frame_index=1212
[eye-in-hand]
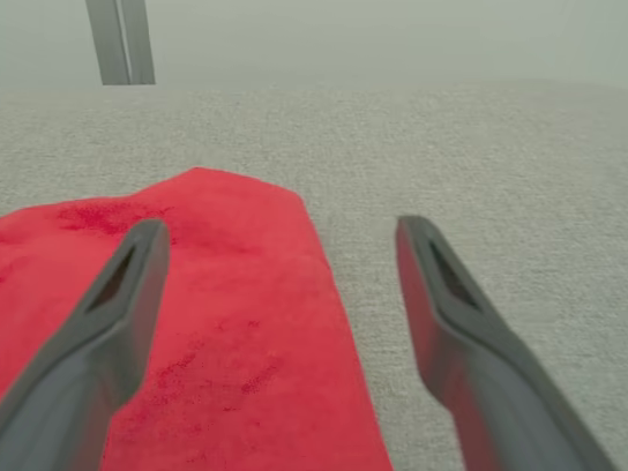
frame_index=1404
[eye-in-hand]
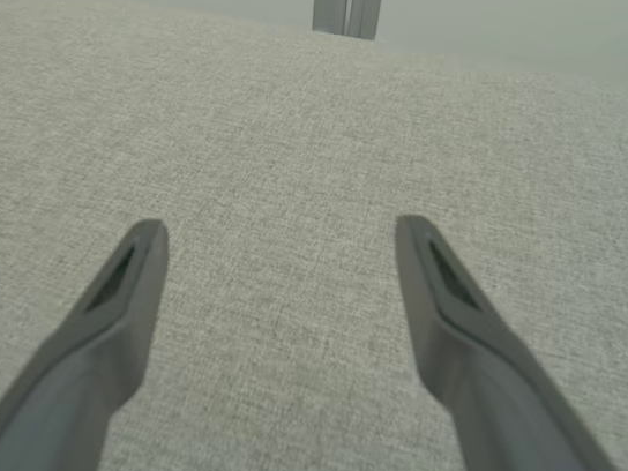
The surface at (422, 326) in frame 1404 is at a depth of 90 mm.
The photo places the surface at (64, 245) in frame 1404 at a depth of 180 mm.
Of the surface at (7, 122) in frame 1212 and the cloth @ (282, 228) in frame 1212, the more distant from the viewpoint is the surface at (7, 122) in frame 1212.
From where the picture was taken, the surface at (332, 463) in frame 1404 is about 141 mm away.
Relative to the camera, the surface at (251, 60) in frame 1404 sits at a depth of 296 mm.
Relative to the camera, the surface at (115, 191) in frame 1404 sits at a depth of 201 mm.
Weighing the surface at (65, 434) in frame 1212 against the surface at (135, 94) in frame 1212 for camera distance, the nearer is the surface at (65, 434) in frame 1212.
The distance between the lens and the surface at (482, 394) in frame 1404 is 76 mm.
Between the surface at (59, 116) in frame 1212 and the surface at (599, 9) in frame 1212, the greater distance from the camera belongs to the surface at (599, 9) in frame 1212.
